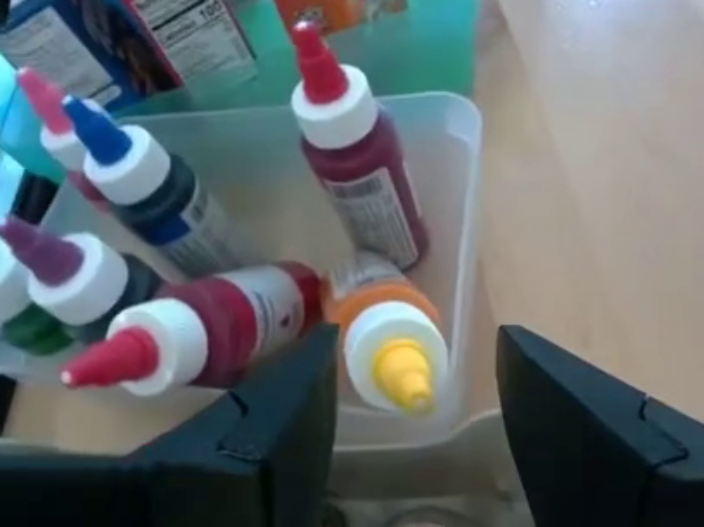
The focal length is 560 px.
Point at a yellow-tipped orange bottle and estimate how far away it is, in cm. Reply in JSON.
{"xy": [384, 313], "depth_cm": 15.1}
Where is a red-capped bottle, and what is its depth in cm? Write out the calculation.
Location: (350, 135)
Endpoints: (312, 169), (393, 123)
Size in the image = sqrt((393 - 312)**2 + (169 - 123)**2) = 93 px
Real size ~ 3.3 cm
Distance from the camera = focal length * real size / size in the image = 560 * 3.3 / 93 = 19.9 cm
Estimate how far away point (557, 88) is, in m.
0.292
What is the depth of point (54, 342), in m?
0.199
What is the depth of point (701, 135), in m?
0.254
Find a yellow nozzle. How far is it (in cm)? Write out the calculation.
Location: (403, 372)
Endpoints: (374, 376), (431, 376)
Size in the image = 431 - 374 = 57 px
Real size ~ 1.4 cm
Distance from the camera = focal length * real size / size in the image = 560 * 1.4 / 57 = 13.8 cm
